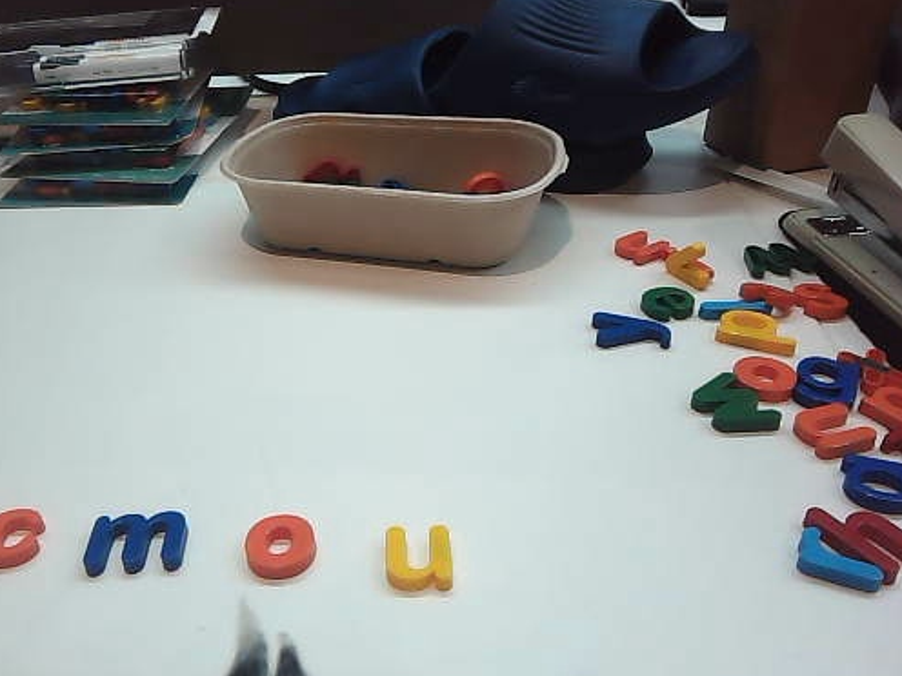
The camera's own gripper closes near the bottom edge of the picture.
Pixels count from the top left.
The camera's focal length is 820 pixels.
gap between jaw tips and the stapler @ (864, 242)?
A) 0.86 m
B) 0.42 m
=> B) 0.42 m
